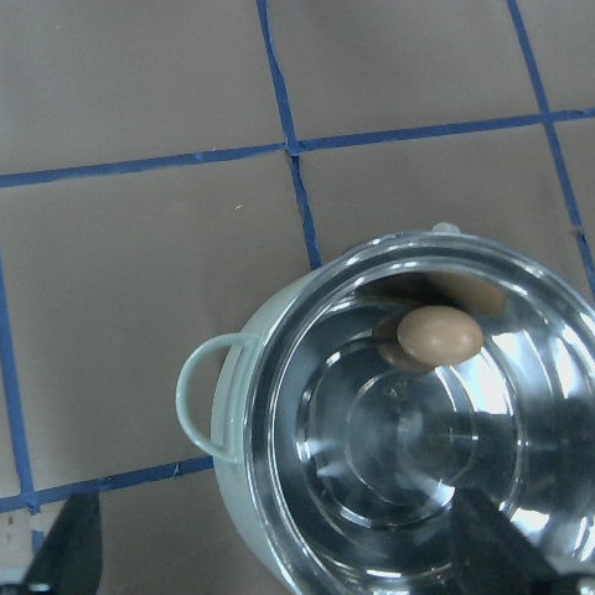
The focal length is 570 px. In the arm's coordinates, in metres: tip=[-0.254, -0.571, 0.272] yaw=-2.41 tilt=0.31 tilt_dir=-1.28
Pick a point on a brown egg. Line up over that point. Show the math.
Brown egg: at (439, 335)
Going straight down, the gripper lands at: (205, 448)
Error right in the picture ≈ 0.164 m
Error up in the picture ≈ 0.072 m
Picture right, in the arm's axes = (cos(yaw), sin(yaw)) = (cos(-2.41), sin(-2.41)) = (-0.744, -0.668)
Picture up, in the arm's axes = (-sin(yaw), cos(yaw)) = (0.668, -0.744)
Move = error right · picture right + error up · picture up = 0.164 · (-0.744, -0.668) + 0.072 · (0.668, -0.744) = (-0.074, -0.163) m
Goal = tip + move = (-0.254, -0.571) + (-0.074, -0.163) = (-0.328, -0.734) m
Length of the move = √((-0.074)² + (-0.163)²) = 0.179 m
Lined up already (within 0.02 m)? 0.179 ≥ 0.02, so no
